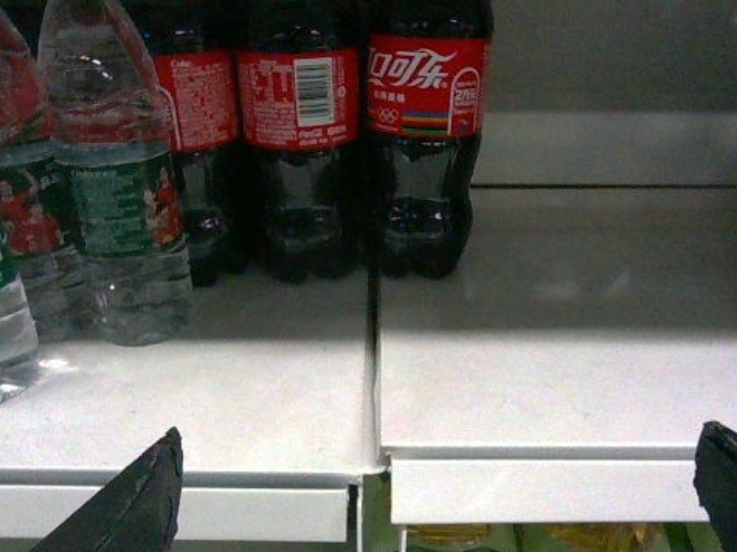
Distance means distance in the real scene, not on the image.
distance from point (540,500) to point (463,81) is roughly 25.0 cm
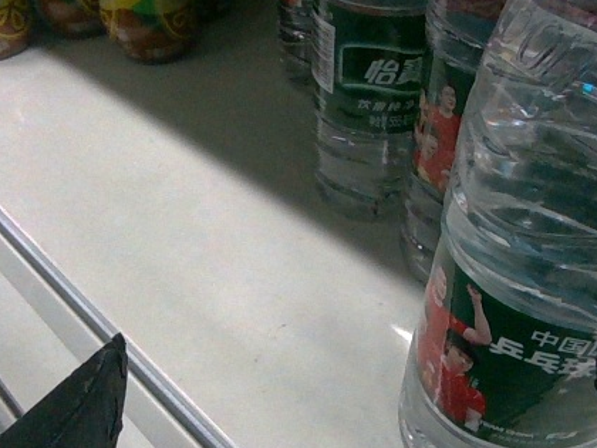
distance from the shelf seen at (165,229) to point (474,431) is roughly 19.8 cm
